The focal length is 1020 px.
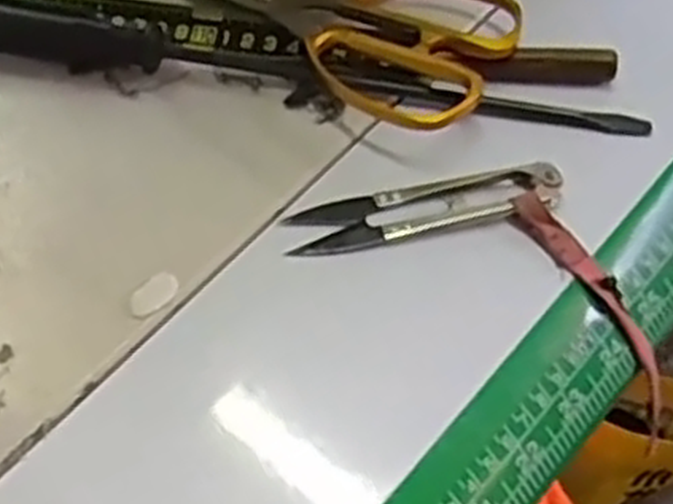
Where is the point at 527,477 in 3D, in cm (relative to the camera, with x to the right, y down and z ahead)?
(6.3, 7.5, 35.6)

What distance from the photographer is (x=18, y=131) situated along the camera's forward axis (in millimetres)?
407

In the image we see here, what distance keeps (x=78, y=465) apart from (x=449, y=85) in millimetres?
202

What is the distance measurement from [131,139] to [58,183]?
0.04 m

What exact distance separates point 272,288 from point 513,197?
0.09 meters

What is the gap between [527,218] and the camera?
378mm

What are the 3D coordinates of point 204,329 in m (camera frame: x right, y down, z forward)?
(-0.047, 0.027, 0.359)

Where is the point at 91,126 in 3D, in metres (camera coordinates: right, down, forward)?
(-0.101, -0.052, 0.410)

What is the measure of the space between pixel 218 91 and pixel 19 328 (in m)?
0.13

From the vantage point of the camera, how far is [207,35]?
0.43m

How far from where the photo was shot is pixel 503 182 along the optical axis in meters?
0.39

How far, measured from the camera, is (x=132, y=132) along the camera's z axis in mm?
407

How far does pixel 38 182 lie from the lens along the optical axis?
39.5cm

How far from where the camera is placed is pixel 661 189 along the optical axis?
395 mm

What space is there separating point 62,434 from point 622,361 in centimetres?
19.7

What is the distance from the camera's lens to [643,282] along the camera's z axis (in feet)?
1.26

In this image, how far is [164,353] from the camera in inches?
13.98

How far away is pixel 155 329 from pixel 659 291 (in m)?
0.18
